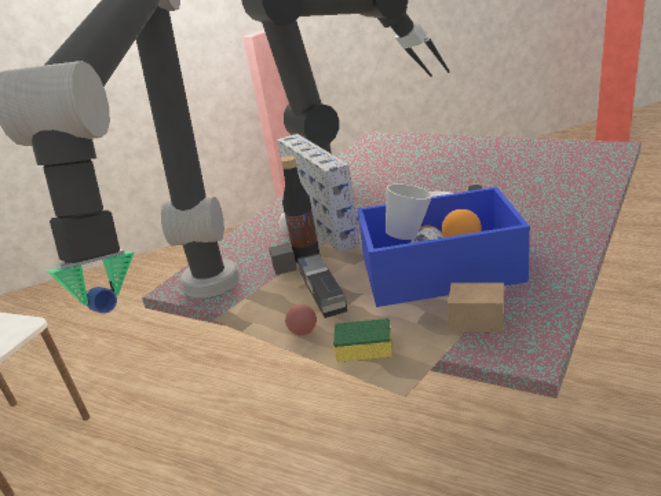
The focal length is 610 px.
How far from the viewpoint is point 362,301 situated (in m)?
1.188

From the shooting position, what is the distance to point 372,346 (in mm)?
1009

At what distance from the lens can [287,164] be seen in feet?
4.171

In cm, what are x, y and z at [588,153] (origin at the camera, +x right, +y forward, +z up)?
(72.4, 169.1, 26.4)

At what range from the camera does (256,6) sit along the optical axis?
58.25 inches

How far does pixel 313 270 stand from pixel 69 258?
534 mm

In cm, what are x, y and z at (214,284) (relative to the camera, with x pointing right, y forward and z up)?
(-23.7, 127.2, -7.6)

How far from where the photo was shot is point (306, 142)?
4.854 ft

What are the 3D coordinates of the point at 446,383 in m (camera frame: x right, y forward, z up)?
(0.441, 2.259, -0.513)

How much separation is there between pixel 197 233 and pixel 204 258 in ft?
0.207

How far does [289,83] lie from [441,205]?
0.554 metres

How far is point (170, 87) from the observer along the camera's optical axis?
1.176 meters

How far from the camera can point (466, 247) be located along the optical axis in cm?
111.6

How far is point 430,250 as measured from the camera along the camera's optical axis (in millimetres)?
1113

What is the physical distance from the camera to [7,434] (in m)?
2.395

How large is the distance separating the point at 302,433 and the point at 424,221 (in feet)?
3.781

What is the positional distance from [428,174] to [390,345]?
822mm
